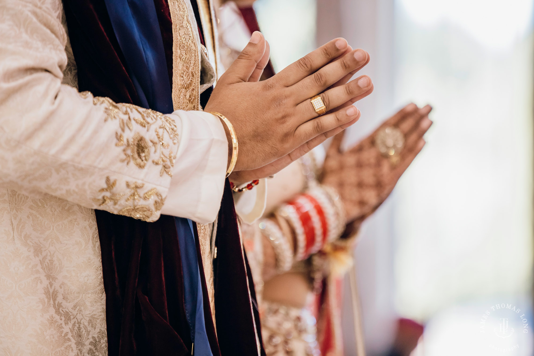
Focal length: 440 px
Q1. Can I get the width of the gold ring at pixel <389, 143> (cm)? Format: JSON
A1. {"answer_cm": 3.5}

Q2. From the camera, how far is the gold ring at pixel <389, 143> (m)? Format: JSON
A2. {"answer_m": 0.393}

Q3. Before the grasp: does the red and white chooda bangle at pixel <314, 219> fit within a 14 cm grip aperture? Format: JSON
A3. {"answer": true}

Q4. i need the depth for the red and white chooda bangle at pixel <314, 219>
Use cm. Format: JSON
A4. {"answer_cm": 36.5}

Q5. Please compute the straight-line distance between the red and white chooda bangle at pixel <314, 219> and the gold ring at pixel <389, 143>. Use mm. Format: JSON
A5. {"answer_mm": 101}

